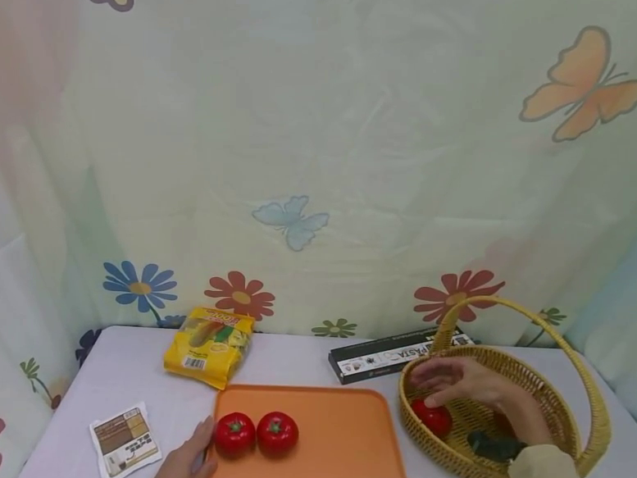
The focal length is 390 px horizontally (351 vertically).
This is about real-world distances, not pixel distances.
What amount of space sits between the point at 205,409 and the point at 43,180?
0.514m

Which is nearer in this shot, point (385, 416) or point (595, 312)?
point (385, 416)

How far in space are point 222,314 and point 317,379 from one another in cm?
24.1

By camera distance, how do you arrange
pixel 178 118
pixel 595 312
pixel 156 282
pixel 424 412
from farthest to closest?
pixel 595 312 > pixel 156 282 > pixel 424 412 > pixel 178 118

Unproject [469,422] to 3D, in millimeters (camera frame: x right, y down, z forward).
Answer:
(252, 347, 706)

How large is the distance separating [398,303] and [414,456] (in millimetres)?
293

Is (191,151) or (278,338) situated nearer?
(191,151)

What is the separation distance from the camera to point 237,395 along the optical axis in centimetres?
69.6

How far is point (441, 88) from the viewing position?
0.536 meters

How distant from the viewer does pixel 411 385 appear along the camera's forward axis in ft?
2.223

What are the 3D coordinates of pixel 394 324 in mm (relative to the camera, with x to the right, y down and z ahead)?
(152, 199, 844)

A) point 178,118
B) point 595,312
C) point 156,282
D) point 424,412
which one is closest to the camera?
point 178,118

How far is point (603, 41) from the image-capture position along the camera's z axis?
54.8cm

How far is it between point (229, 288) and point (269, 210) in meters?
0.248

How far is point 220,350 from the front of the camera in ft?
2.344

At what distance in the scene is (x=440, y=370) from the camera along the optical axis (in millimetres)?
669

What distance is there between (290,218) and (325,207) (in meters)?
0.061

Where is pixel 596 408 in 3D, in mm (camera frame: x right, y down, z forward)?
(301, 209, 482)

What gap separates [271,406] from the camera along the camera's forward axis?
0.685 m

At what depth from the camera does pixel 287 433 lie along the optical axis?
601 mm

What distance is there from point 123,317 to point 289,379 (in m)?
0.402

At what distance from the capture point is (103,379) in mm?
682
